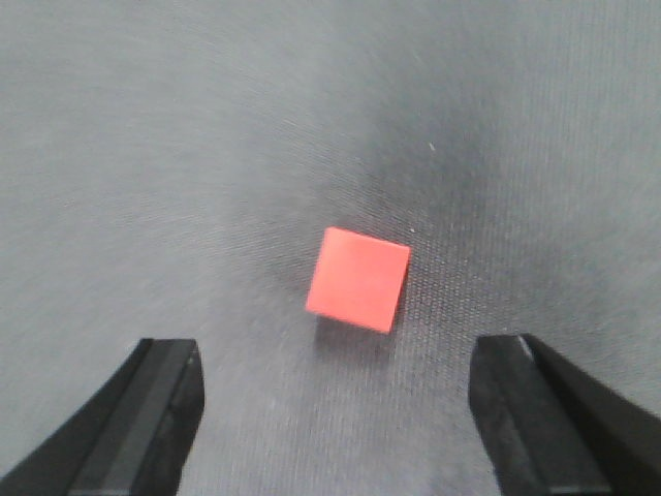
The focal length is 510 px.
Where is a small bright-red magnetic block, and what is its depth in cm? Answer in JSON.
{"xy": [362, 269], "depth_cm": 20.6}
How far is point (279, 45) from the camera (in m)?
0.261
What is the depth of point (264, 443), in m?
0.233
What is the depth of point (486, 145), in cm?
24.0
